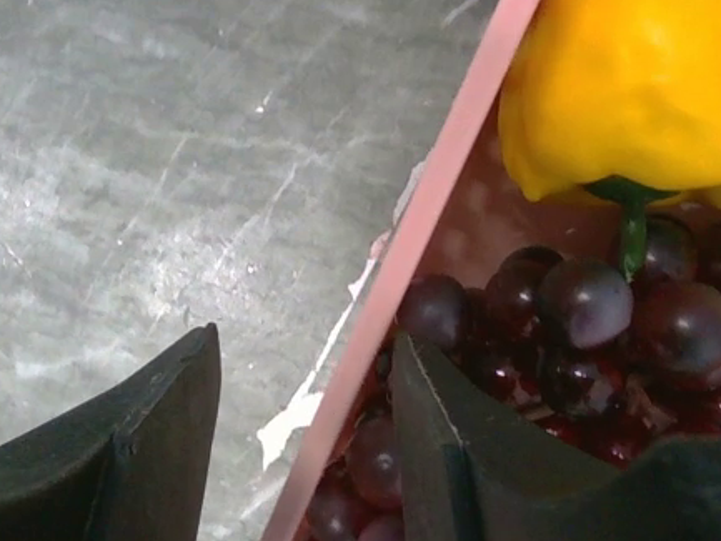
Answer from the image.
[request] Please tell me the depth of the surface at [59, 158] as seen from the camera. Roughly is fine. Tell me briefly.
[reply] The surface at [59, 158] sits 22 centimeters from the camera.
[request] Work out how far the surface at [72, 198] is from the camera's viewpoint. Roughly is fine. Tell me briefly.
[reply] Seen from the camera, the surface at [72, 198] lies at a depth of 22 centimeters.
[request] At what distance from the camera does the surface at [477, 178] appear? Roughly is fine. Tell me briefly.
[reply] Relative to the camera, the surface at [477, 178] sits at a depth of 21 centimeters.
[request] How far does the surface at [147, 130] lie from the point of view of this shot? Roughly is fine. Tell me briefly.
[reply] From where the picture was taken, the surface at [147, 130] is about 21 centimeters away.
